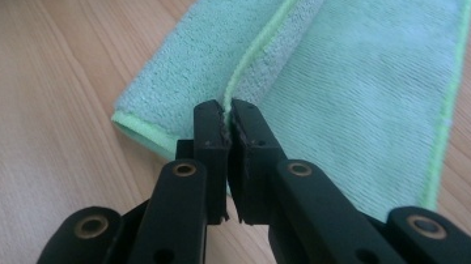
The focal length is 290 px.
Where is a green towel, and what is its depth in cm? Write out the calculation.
Location: (321, 33)
Edges: (169, 35), (455, 90)
Span in the image = sqrt((455 - 169)^2 + (90 - 35)^2) = 291 px
Real span ≈ 16.7 cm
Distance from the camera = focal length * real span / span in the image = 290 * 16.7 / 291 = 16.6 cm
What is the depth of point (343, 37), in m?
0.176
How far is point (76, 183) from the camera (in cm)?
14.4
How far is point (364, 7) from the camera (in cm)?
18.6
